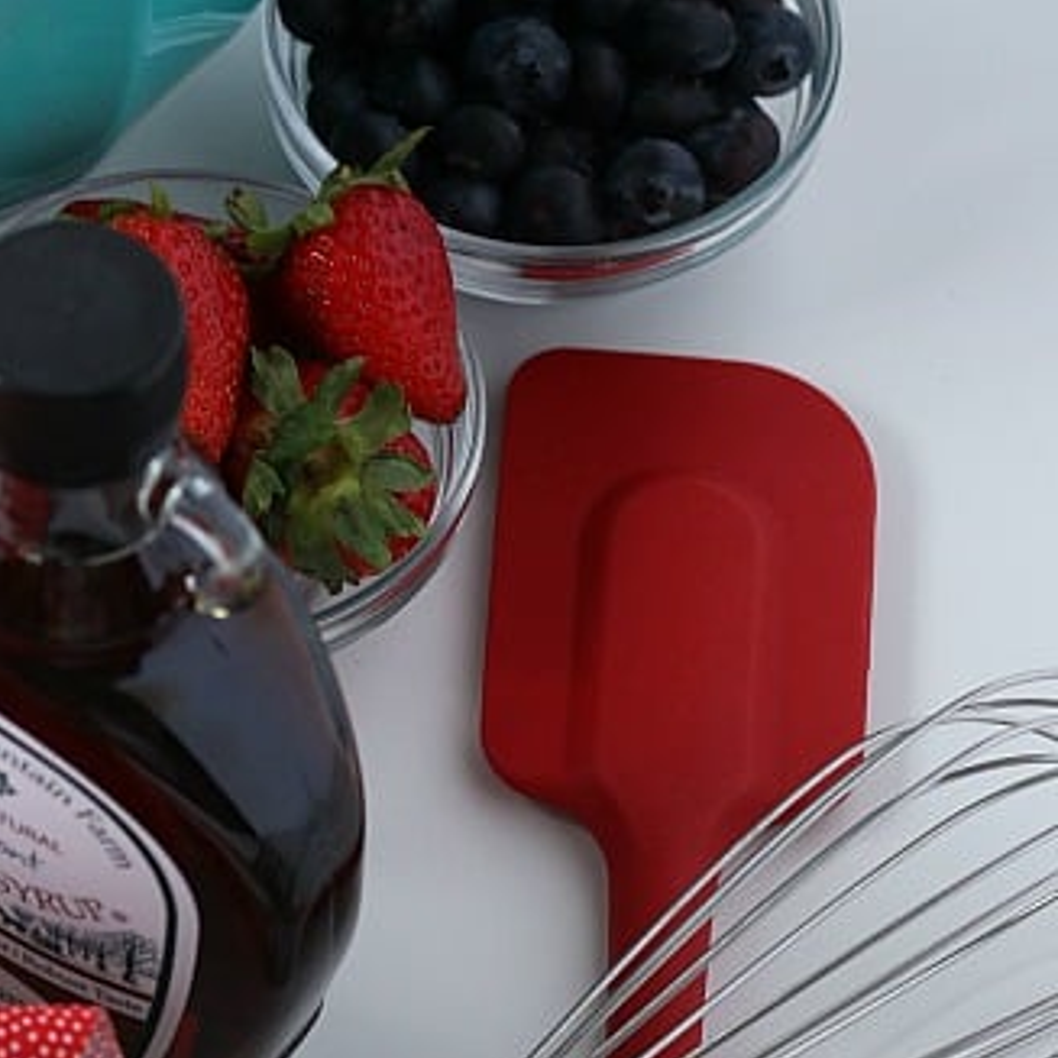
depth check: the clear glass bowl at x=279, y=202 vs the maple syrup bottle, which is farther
Looking at the clear glass bowl at x=279, y=202 and the maple syrup bottle, the one further back is the clear glass bowl.
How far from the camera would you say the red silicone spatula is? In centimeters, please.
The depth at the red silicone spatula is 72.6 cm.
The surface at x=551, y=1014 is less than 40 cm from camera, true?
No
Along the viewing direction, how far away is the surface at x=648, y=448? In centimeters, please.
The distance between the lens and the surface at x=648, y=448 is 75.9 cm.
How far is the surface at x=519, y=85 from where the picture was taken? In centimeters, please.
The distance from the camera to the surface at x=519, y=85 is 74.8 cm.
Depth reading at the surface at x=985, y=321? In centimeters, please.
The camera's distance to the surface at x=985, y=321 comes out to 78.9 cm.
